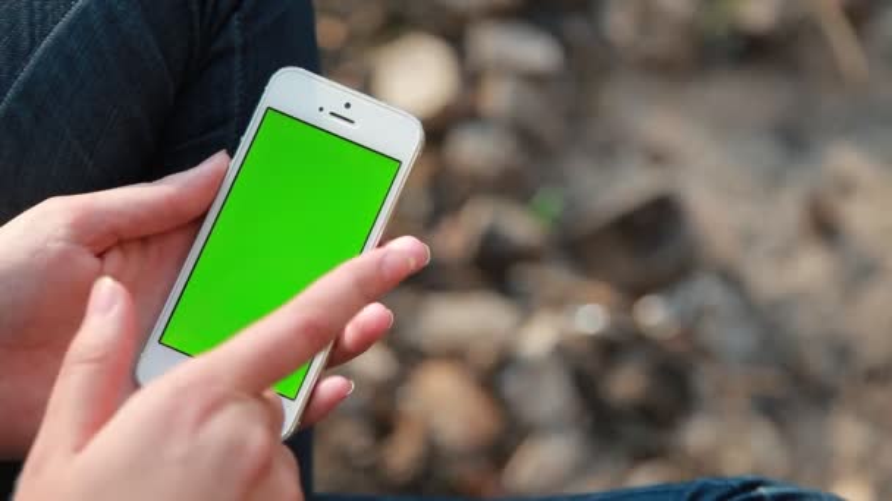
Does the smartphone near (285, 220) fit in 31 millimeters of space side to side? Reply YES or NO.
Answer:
NO
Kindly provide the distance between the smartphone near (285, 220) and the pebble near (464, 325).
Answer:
228 millimeters
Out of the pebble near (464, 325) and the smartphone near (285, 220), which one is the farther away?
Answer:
the pebble
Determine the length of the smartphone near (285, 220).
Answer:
140 millimeters
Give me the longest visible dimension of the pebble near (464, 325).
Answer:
64 millimeters
